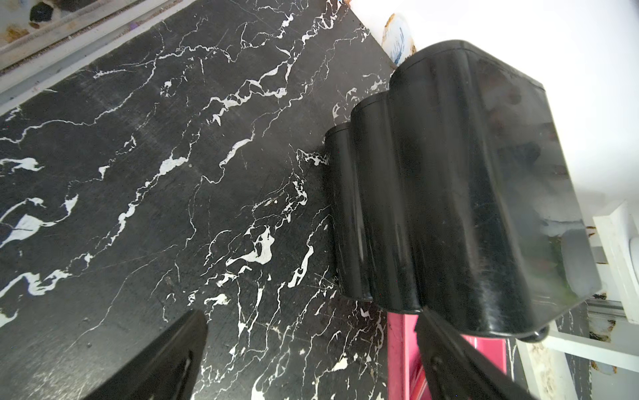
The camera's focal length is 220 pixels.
The distance from the camera to the surface at x=165, y=123 is 230 millimetres.
Comparing the surface at x=274, y=384 with the surface at x=563, y=49, the nearer to the camera is the surface at x=274, y=384.
The surface at x=406, y=40 sits deeper in the scene than the surface at x=500, y=305, by 291 millimetres.
Of the surface at x=136, y=264 and the surface at x=287, y=146, the camera is closer to the surface at x=136, y=264.
